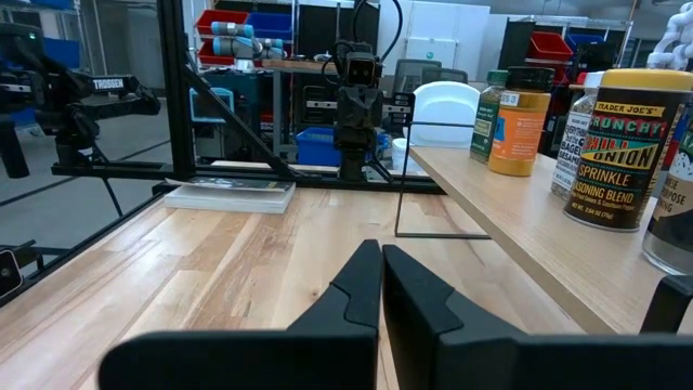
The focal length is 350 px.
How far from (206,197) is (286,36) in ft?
11.01

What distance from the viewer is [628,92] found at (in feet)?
0.74

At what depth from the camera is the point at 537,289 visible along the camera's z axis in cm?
44.0

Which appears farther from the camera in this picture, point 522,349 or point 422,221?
point 422,221

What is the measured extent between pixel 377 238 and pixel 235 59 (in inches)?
96.17

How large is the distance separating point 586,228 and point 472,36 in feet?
14.80

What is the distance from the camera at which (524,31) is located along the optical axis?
359.4 centimetres

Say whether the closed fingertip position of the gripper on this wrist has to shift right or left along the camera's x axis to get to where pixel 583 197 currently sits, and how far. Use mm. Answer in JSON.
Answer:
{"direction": "right", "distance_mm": 162}

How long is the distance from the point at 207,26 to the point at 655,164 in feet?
12.77

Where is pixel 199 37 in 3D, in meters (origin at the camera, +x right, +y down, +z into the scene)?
(-1.446, -1.572, 3.378)

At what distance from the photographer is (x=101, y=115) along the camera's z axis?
0.74 meters

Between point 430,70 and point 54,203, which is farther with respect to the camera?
point 430,70

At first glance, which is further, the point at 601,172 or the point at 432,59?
the point at 432,59

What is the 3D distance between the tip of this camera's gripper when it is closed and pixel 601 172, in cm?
21.7

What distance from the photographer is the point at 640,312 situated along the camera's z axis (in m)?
0.16

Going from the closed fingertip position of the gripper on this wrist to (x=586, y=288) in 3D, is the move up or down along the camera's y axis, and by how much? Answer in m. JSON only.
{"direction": "down", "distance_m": 0.027}

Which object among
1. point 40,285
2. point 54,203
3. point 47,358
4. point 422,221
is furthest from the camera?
point 54,203

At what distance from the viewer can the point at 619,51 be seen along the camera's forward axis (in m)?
3.65

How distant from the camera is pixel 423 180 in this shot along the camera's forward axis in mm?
816

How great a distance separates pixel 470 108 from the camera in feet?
5.95

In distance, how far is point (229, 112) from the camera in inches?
28.09

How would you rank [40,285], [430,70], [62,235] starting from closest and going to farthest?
[40,285] < [62,235] < [430,70]

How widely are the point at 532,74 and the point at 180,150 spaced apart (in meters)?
0.66

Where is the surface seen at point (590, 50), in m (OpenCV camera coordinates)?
(2.549, -1.568, 3.654)

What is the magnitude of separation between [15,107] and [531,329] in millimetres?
892

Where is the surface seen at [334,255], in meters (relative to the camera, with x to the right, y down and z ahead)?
(-0.020, 0.078, 0.493)

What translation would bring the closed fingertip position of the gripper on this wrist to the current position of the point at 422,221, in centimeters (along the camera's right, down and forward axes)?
(12.1, 2.1, 51.3)
